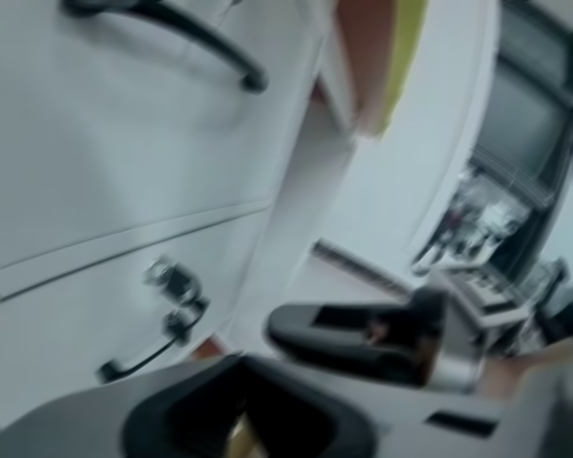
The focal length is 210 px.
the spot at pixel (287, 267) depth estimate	32.9 inches
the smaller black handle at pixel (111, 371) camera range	3.5 inches
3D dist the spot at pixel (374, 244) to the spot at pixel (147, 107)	53.3 inches
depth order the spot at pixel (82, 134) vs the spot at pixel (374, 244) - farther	The spot at pixel (374, 244)
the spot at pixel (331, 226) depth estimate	52.8 inches
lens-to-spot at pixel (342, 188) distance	50.2 inches
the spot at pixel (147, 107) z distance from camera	2.7 inches
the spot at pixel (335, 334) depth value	5.1 inches
